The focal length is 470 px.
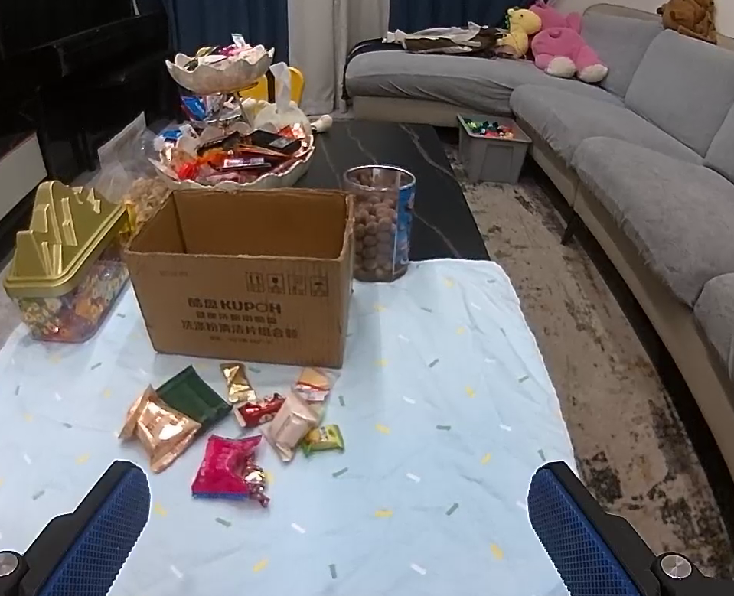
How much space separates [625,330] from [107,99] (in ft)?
7.68

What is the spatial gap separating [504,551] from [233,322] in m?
0.36

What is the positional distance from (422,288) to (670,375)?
0.87 m

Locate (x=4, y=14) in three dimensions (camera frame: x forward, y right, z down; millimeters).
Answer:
(1255, -1465, -1219)

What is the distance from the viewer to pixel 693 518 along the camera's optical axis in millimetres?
756

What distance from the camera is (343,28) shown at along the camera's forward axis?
7.918 ft

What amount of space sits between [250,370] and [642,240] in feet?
3.08

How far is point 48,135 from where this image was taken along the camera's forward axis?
1598 mm

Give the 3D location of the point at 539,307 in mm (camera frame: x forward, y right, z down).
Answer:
(1283, 490, 24)

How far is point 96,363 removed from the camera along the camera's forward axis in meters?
0.52

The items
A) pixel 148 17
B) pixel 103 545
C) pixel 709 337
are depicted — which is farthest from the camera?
pixel 148 17

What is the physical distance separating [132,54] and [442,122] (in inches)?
64.69

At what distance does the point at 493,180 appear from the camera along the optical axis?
6.264ft

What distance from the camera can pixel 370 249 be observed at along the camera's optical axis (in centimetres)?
64.2

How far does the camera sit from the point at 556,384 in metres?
1.05

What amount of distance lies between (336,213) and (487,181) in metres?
1.51

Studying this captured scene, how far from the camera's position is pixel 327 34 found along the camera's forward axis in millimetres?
2420

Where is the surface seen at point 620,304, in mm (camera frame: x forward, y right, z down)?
(1306, 780, 12)

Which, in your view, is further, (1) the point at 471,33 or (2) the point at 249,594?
(1) the point at 471,33

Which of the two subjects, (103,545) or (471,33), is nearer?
(103,545)

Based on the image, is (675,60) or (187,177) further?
(675,60)

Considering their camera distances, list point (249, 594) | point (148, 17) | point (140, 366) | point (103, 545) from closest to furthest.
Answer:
point (103, 545), point (249, 594), point (140, 366), point (148, 17)

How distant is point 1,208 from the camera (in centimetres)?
133.4
